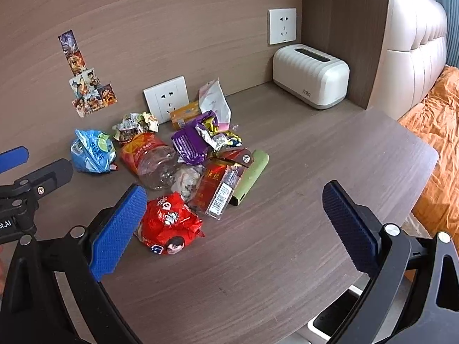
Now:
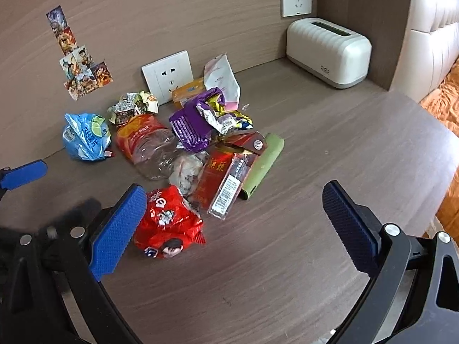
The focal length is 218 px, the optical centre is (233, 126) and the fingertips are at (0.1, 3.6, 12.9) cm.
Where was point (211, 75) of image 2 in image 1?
[205, 99]
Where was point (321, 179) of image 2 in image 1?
[301, 188]
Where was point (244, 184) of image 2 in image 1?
[235, 192]
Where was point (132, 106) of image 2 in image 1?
[135, 125]
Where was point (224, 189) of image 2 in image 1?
[219, 194]
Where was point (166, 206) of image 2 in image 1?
[171, 208]
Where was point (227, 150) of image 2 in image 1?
[221, 163]
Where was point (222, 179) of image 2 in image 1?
[217, 186]
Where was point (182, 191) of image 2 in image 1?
[183, 198]
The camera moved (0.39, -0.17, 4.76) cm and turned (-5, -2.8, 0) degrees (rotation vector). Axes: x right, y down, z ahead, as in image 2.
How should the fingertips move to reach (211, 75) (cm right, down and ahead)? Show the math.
Match in image 1: (205, 99)
Lens distortion: small
With the camera's turn undone = (205, 99) rotated by (5, 2.8, 0) degrees = (215, 80)
Disparity in y = 80 − 75 = 5 px, too small to triangulate
Depth ≈ 33.7 cm
Right of the camera ≈ -3.5 cm
Down from the camera ≈ -8.1 cm
Offset = (right, down, depth) − fingertips = (-3.5, -8.1, 33.7) − (0.1, 3.6, 12.9) = (-3.6, -11.7, 20.8) cm
Would closing now pinch that exact spot? no
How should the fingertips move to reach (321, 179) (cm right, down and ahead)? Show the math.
Match in image 1: (301, 188)
Lens distortion: too large to triangulate
Depth ≈ 24.5 cm
Right of the camera ≈ 10.7 cm
Down from the camera ≈ 6.5 cm
Offset = (right, down, depth) − fingertips = (10.7, 6.5, 24.5) − (0.1, 3.6, 12.9) = (10.6, 2.9, 11.6) cm
Would closing now pinch that exact spot? no
